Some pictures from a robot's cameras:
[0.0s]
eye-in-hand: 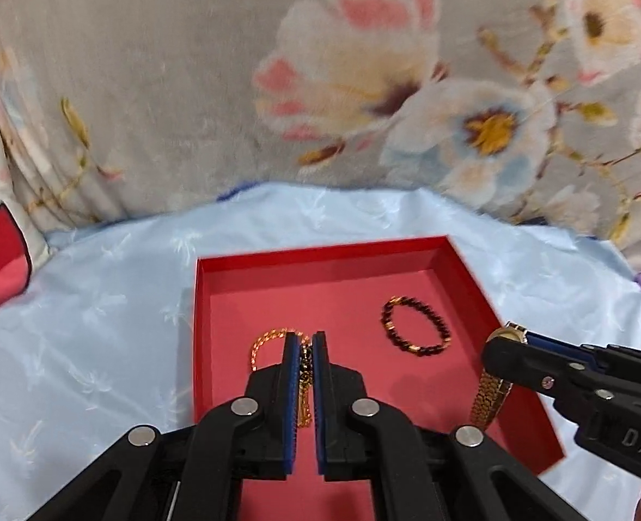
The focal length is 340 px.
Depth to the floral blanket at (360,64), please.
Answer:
27.4 centimetres.
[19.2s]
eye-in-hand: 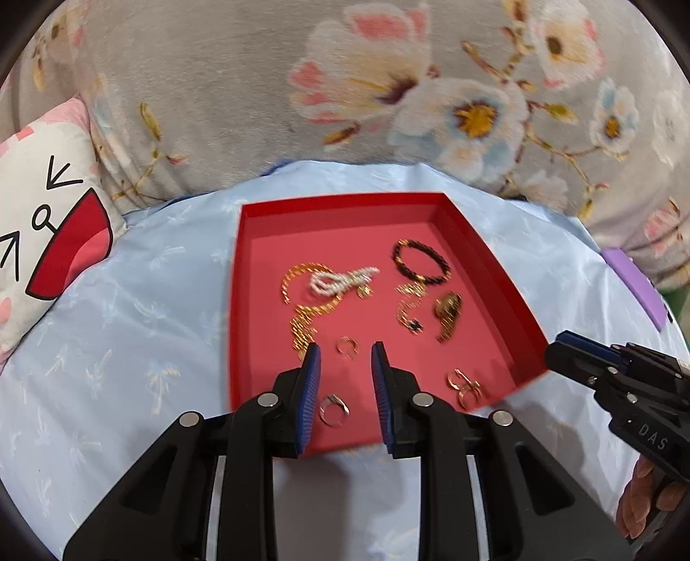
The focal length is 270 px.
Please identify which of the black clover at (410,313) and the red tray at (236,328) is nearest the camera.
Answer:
The red tray.
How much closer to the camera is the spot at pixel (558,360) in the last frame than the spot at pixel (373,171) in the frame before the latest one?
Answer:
26.3 centimetres.
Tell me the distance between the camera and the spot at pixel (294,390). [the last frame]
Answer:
8.6 centimetres.
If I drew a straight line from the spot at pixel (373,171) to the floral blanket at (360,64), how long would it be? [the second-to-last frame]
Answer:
13.4 centimetres.
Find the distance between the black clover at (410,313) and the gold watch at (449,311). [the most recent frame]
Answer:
3.8 centimetres.
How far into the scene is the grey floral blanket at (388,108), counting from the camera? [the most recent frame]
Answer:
29.7 centimetres.
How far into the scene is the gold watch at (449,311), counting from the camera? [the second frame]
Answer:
23.6 centimetres.
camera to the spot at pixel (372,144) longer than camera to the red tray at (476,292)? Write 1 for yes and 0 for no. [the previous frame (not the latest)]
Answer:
1
